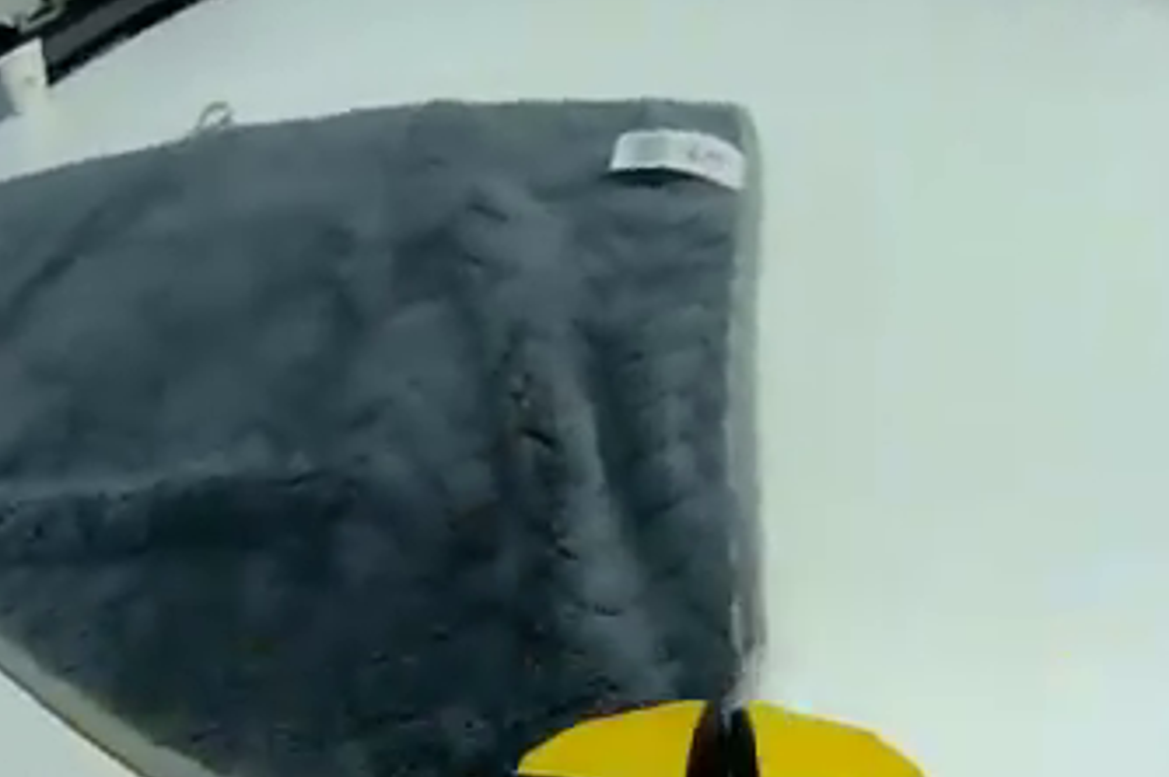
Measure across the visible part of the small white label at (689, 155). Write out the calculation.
True span ≈ 5.4 cm
Edges: (616, 145), (744, 164)
Span in the image = sqrt((744 - 616)^2 + (164 - 145)^2) = 129 px
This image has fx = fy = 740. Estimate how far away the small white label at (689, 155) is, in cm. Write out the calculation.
Depth = focal length * true span / span in the image = 740 * 5.4 / 129 = 31.0 cm
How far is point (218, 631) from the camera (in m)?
0.14
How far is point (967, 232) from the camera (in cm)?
26.1
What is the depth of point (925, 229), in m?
0.26
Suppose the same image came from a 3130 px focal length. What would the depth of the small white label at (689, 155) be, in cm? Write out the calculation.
Depth = focal length * true span / span in the image = 3130 * 5.4 / 129 = 131.0 cm
